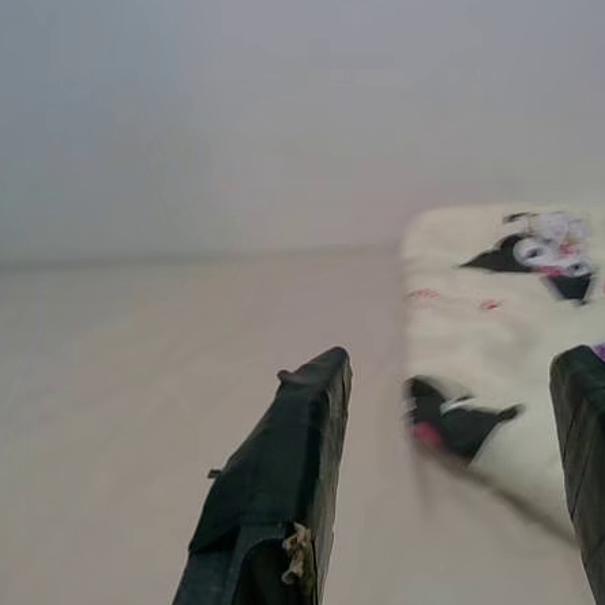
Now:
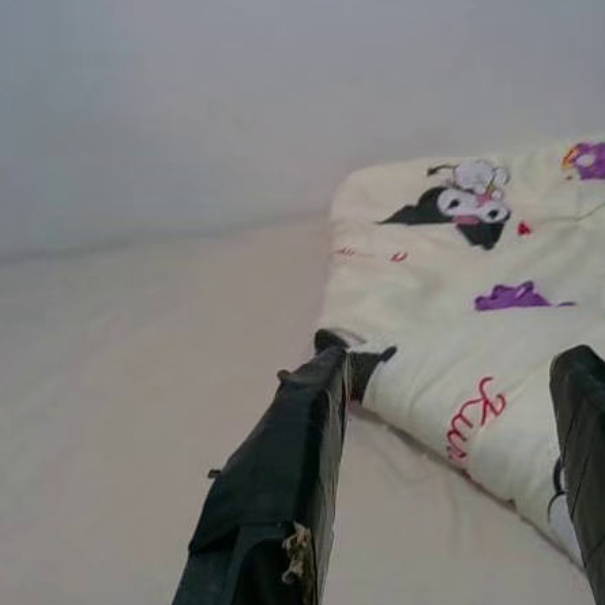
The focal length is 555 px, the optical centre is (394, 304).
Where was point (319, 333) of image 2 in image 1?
[413, 382]
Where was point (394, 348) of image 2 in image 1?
[516, 408]
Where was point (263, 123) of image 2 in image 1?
[337, 153]
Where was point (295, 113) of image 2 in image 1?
[371, 147]
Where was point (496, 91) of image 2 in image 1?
[579, 144]
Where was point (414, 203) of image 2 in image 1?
[493, 249]
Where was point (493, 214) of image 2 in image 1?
[576, 268]
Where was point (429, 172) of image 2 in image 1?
[507, 219]
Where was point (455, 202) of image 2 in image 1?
[534, 252]
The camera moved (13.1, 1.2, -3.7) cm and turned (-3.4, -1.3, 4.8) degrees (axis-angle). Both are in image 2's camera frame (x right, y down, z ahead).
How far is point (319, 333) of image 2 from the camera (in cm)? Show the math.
Same point in image 1: (413, 382)
Lens distortion: small
With the camera's turn undone = (413, 382) rotated by (3.4, 1.3, -4.8) degrees = (431, 346)
Shift in x = 431 − 319 = 112 px
Pixels from centre = 431 − 394 = 37 px
Depth = (focal length × move right − pixels from centre × move ahead) ÷ shift = (555 × 13.1 − 37 × (-3.7)) ÷ 112 = (7270.5 − (-136.9)) ÷ 112 = 7407.4 ÷ 112 = 66.1 cm
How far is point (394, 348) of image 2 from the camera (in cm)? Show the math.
Same point in image 1: (516, 408)
Lens distortion: small
With the camera's turn undone = (516, 408) rotated by (3.4, 1.3, -4.8) degrees = (535, 364)
Shift in x = 535 − 394 = 141 px
Pixels from centre = 535 − 394 = 141 px
Depth = (focal length × move right − pixels from centre × move ahead) ÷ shift = (555 × 13.1 − 141 × (-3.7)) ÷ 141 = (7270.5 − (-521.7)) ÷ 141 = 7792.2 ÷ 141 = 55.3 cm
